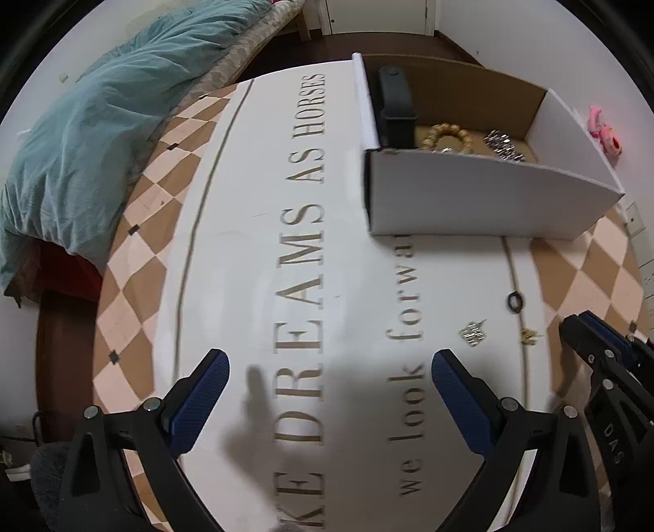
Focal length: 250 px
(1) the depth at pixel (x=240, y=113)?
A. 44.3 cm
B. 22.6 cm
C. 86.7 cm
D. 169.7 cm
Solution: B
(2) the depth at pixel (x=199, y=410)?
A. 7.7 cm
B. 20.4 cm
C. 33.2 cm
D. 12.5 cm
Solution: A
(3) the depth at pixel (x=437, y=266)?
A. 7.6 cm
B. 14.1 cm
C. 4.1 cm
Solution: B
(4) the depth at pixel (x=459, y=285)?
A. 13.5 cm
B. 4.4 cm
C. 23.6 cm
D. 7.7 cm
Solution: A
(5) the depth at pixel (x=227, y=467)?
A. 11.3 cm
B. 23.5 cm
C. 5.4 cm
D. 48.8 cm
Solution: A
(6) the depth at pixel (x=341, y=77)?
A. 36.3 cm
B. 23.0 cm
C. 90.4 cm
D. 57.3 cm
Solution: B
